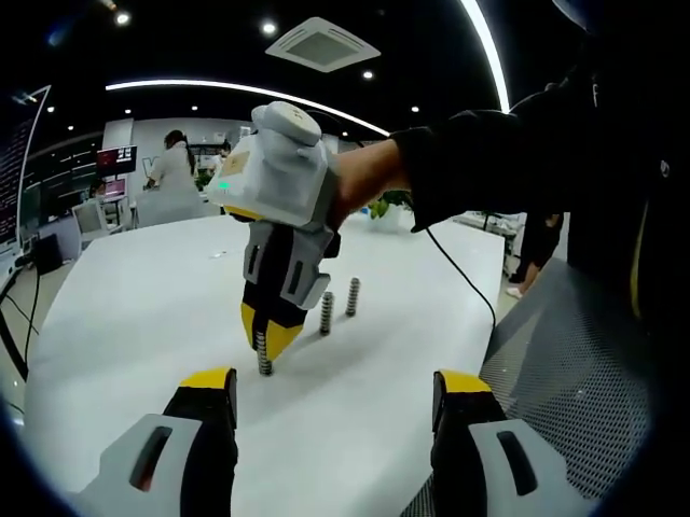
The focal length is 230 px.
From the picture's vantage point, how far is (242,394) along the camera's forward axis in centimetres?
18.0

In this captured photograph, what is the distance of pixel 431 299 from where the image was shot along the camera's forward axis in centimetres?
40.9

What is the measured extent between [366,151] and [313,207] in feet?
0.28

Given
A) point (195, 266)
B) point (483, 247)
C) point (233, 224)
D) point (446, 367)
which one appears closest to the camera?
point (446, 367)

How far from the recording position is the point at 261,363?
8.01 inches

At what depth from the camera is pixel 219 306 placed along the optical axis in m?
0.32

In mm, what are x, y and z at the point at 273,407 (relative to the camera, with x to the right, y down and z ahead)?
(-62, 129, 175)

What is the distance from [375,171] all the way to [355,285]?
178mm

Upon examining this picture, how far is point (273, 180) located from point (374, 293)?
330mm

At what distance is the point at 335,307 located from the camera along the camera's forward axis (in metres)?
0.36

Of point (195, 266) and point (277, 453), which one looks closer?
point (277, 453)

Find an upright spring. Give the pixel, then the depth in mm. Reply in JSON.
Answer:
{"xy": [261, 352], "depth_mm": 198}

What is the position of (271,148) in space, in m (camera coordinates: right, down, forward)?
(-0.038, -0.065, 0.108)

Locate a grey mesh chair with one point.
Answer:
(560, 354)

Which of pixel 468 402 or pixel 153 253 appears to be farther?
pixel 153 253

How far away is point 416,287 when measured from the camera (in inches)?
18.14

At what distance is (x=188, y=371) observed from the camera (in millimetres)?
188

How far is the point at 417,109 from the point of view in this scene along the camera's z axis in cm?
380.2

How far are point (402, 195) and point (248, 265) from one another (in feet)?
2.58
